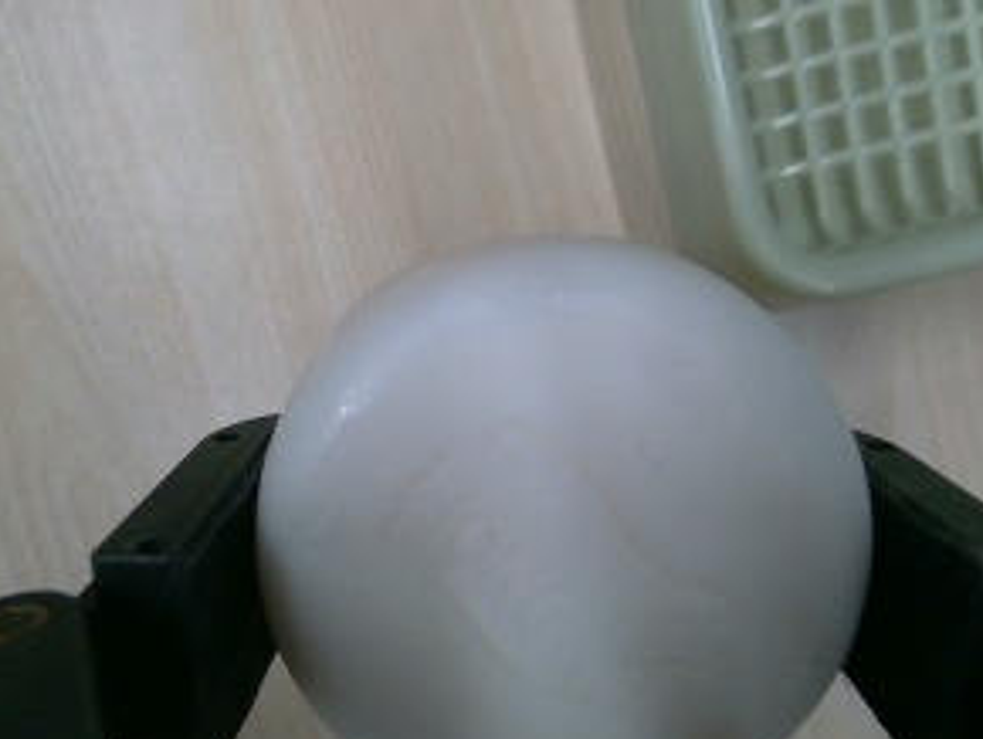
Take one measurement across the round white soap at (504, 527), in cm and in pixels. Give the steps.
Actual span ≈ 5.9 cm
Endpoints: (259, 527), (869, 527)
Apparent span = 869 - 259 = 610 px
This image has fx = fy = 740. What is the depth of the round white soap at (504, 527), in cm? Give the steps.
Depth = focal length × actual span / apparent span = 740 × 5.9 / 610 = 7.2 cm
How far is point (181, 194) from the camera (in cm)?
16.4
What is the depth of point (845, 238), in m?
0.151
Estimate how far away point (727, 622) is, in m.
0.068
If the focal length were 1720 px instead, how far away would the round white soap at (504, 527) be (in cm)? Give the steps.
Depth = focal length × actual span / apparent span = 1720 × 5.9 / 610 = 16.6 cm
